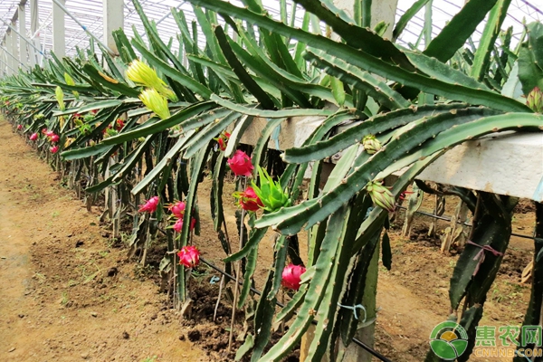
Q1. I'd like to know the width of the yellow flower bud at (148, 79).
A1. About 0.08 meters, judging by the image.

